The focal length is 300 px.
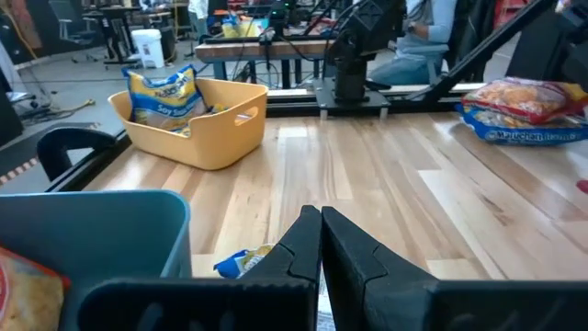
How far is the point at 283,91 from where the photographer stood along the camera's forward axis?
0.645m

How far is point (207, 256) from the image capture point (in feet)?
0.841

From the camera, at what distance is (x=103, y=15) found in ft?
16.764

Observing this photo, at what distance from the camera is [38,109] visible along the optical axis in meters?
3.358

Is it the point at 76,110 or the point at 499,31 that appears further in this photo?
the point at 76,110

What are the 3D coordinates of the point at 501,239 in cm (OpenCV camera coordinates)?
(18.2, 6.3, 26.1)

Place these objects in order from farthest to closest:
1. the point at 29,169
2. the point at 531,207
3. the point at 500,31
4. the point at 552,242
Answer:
the point at 29,169 → the point at 500,31 → the point at 531,207 → the point at 552,242

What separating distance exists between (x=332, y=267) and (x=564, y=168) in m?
0.420

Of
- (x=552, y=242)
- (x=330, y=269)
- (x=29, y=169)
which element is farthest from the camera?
(x=29, y=169)

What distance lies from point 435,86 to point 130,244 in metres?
0.522

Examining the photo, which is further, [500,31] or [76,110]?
[76,110]

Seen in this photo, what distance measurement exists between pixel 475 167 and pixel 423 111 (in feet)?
0.664

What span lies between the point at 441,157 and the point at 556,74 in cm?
32.2

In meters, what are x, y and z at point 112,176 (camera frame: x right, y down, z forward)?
(-0.238, 0.010, 0.383)

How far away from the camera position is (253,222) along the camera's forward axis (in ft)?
0.965

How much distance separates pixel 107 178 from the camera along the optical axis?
37.6 cm

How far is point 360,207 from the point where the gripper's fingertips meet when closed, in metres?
0.209

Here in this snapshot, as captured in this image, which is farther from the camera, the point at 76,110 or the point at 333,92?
the point at 76,110

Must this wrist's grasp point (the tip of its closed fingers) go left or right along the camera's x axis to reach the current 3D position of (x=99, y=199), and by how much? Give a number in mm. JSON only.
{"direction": "left", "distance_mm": 144}

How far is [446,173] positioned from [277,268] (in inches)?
13.91

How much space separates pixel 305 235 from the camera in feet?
0.257

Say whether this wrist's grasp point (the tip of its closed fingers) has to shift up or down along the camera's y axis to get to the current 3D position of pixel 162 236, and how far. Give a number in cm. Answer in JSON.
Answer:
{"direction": "down", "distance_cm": 3.0}

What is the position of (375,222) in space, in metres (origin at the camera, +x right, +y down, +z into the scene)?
(0.076, 0.053, 0.286)

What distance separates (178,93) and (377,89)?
0.371 m

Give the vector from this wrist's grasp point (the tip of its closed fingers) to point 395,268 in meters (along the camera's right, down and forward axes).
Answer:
(0.011, 0.002, -0.047)

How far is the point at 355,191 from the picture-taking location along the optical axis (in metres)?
0.335

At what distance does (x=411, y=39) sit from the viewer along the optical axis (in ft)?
4.499
